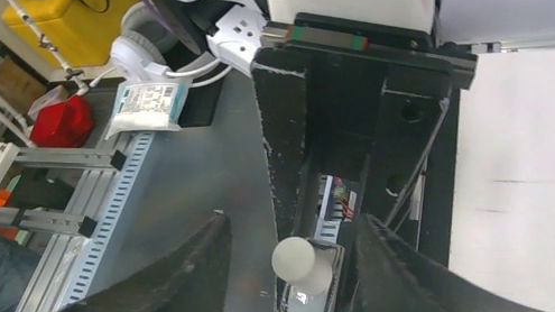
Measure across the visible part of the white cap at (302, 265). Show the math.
Physical size ≈ 1.5 cm
Edge pixels: (287, 282), (316, 252)
Size in pixels = sqrt((316 - 287)^2 + (282 - 252)^2) = 42 px
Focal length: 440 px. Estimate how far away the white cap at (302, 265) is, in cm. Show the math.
Depth = focal length * physical size / size in pixels = 440 * 1.5 / 42 = 15.7 cm
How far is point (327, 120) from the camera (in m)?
0.18
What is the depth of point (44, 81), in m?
2.42
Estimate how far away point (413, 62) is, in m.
0.14
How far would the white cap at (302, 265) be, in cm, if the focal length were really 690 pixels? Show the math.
Depth = focal length * physical size / size in pixels = 690 * 1.5 / 42 = 24.6 cm
